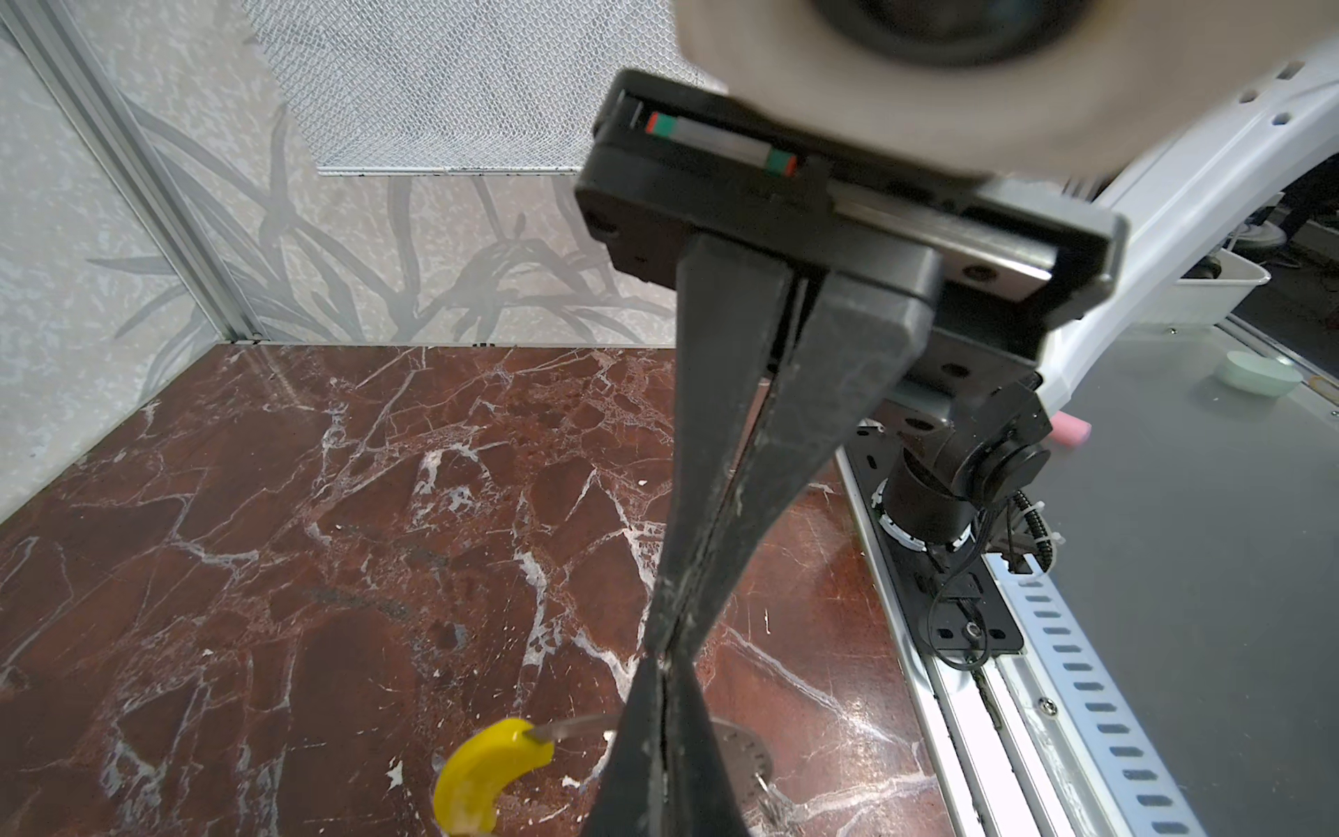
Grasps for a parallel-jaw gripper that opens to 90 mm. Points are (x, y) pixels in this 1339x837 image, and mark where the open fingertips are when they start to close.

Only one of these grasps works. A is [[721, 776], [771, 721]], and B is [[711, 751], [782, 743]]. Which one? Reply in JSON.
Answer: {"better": "A", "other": "blocked"}

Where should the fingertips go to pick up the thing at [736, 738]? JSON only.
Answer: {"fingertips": [[727, 774], [771, 729]]}

